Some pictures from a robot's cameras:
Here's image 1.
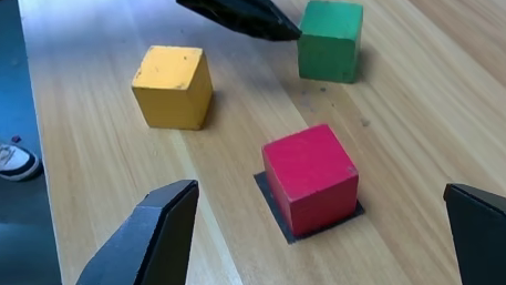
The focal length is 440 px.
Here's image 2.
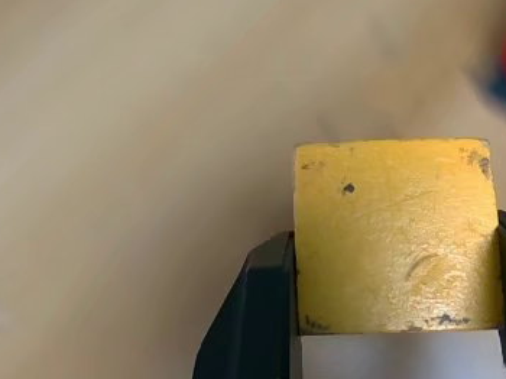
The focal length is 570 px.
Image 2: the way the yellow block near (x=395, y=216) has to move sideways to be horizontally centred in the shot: left.
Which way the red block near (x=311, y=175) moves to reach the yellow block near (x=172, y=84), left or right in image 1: left.
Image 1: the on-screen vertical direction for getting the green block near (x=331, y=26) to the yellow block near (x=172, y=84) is down
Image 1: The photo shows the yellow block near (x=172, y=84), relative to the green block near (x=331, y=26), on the left.
